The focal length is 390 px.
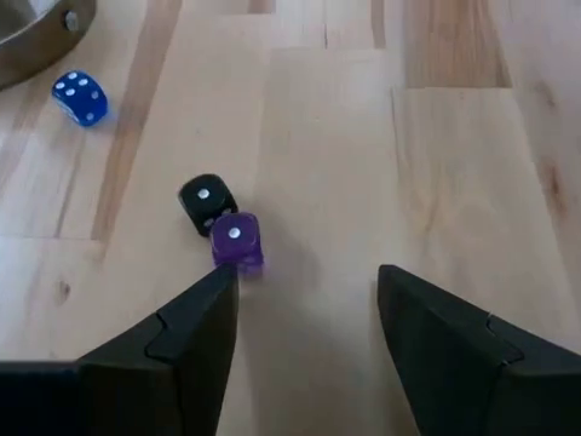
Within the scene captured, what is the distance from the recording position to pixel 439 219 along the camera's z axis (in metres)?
0.113

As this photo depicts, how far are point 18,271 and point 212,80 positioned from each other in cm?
8.9

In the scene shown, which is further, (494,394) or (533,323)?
(533,323)

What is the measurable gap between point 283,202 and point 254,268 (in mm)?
22

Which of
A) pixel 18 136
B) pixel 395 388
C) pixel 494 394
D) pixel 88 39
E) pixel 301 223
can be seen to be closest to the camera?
pixel 494 394

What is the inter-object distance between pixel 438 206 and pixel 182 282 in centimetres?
7.6

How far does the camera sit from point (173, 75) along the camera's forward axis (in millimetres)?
145

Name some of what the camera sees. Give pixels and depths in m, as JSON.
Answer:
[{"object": "blue die", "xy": [80, 98], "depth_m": 0.132}, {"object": "black die", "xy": [205, 202], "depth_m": 0.109}, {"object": "purple die", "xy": [237, 242], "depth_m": 0.103}]

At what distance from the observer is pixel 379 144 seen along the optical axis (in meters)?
0.126

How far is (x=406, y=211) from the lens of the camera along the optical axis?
0.115 meters

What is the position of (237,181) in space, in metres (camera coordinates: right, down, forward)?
(-0.017, -0.011, 0.122)

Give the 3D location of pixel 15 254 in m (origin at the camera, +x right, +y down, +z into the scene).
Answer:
(-0.083, 0.011, 0.113)

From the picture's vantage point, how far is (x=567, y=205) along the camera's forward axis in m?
0.113

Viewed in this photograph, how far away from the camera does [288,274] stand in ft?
0.352

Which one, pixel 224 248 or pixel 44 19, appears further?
pixel 44 19

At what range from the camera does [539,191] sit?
115 mm

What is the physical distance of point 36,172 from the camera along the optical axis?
0.127 m

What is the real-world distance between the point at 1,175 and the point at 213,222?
3.12 inches
